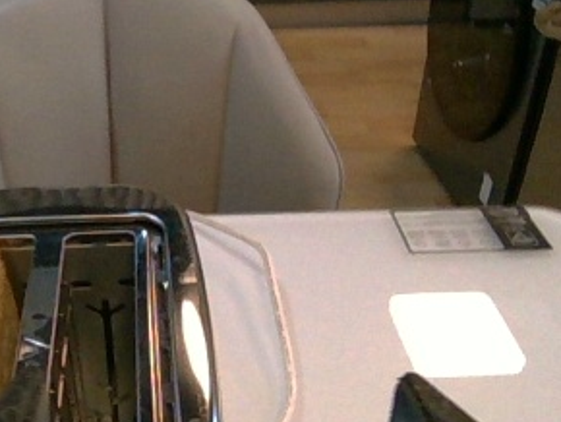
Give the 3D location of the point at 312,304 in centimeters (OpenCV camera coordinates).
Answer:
(2.5, 7.8, 65.4)

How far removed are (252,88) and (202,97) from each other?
0.061m

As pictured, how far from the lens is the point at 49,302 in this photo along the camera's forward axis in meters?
0.340

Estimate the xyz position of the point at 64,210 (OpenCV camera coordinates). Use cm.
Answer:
(-11.6, -0.1, 40.3)

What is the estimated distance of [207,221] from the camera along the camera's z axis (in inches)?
28.84

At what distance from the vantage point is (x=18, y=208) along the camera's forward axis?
40.3 cm

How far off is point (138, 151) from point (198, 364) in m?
0.618

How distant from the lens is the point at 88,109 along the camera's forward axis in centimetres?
88.8

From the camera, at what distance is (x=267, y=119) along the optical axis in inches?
34.00

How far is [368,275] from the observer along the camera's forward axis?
69.6 cm

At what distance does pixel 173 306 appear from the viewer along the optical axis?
1.134 ft

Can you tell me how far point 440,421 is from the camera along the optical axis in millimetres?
92

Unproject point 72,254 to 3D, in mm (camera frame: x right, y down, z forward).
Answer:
(-109, 23, 393)

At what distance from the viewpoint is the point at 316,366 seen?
1.947ft

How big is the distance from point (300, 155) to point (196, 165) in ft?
0.424

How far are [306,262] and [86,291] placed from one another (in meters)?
0.322
